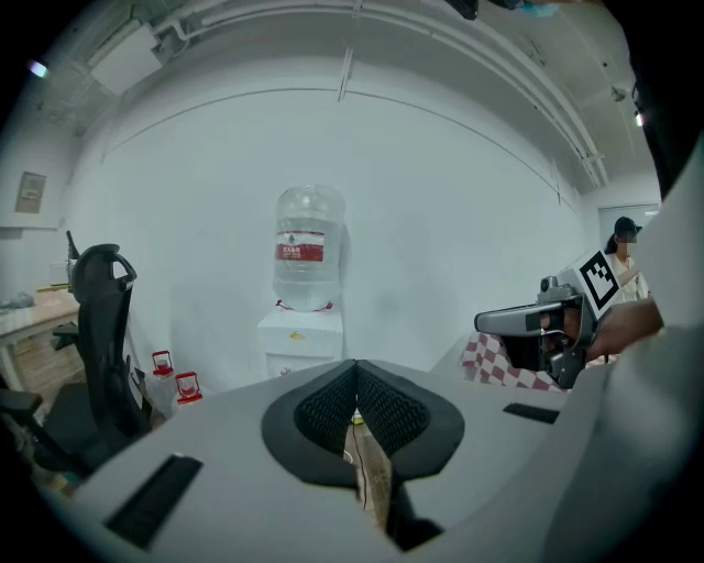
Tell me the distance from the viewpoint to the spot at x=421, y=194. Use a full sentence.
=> The spot at x=421, y=194 appears at a camera distance of 784 mm.
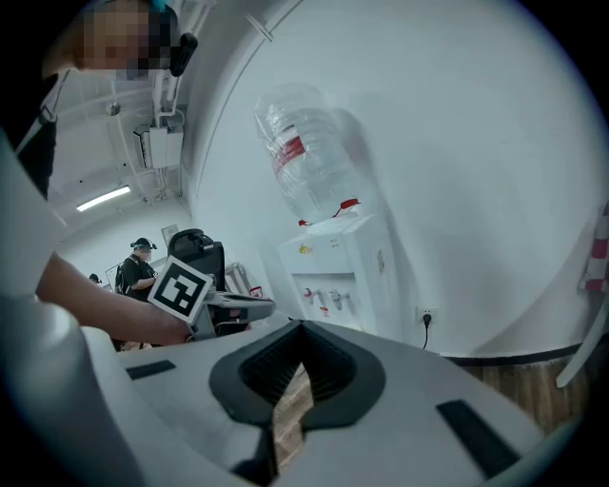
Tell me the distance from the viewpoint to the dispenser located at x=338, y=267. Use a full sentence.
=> The dispenser located at x=338, y=267 appears at a camera distance of 327 mm.
